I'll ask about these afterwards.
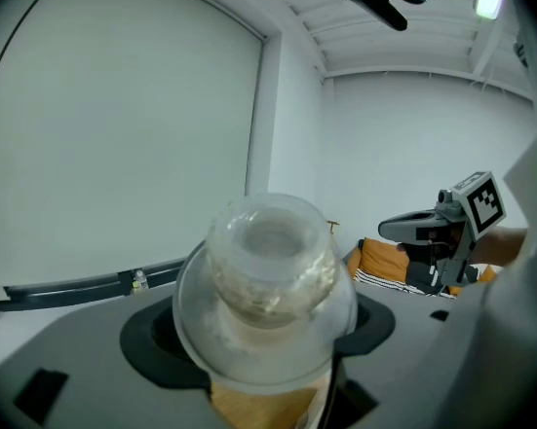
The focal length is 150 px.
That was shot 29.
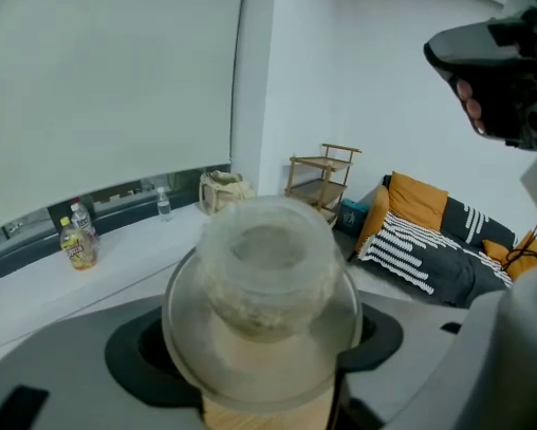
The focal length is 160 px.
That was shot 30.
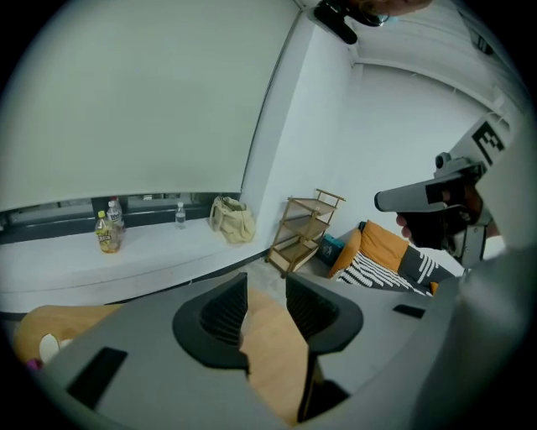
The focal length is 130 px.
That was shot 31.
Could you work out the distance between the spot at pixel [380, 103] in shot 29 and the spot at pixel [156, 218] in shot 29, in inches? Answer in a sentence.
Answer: As the crow flies, the spot at pixel [380, 103] in shot 29 to the spot at pixel [156, 218] in shot 29 is 101.3 inches.
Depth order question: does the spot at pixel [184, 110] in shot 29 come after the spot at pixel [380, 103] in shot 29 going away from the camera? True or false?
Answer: False.
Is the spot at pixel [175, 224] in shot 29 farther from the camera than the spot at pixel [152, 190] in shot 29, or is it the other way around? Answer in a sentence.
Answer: Between the spot at pixel [175, 224] in shot 29 and the spot at pixel [152, 190] in shot 29, the more distant from the lens is the spot at pixel [175, 224] in shot 29.
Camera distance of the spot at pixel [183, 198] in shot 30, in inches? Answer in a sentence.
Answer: Measured from the camera, the spot at pixel [183, 198] in shot 30 is 35.8 inches away.
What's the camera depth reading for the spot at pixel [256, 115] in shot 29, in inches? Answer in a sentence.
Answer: Along the camera's viewing axis, the spot at pixel [256, 115] in shot 29 is 43.1 inches out.
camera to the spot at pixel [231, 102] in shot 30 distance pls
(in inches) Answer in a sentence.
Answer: The spot at pixel [231, 102] in shot 30 appears at a camera distance of 30.6 inches.
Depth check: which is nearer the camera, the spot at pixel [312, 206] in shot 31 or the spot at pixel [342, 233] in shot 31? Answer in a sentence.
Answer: Between the spot at pixel [312, 206] in shot 31 and the spot at pixel [342, 233] in shot 31, the one closer to the camera is the spot at pixel [312, 206] in shot 31.
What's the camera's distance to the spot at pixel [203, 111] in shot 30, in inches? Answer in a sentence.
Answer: Seen from the camera, the spot at pixel [203, 111] in shot 30 lies at a depth of 26.4 inches.
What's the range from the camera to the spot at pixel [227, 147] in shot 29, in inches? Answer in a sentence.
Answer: In camera coordinates, the spot at pixel [227, 147] in shot 29 has a depth of 38.5 inches.
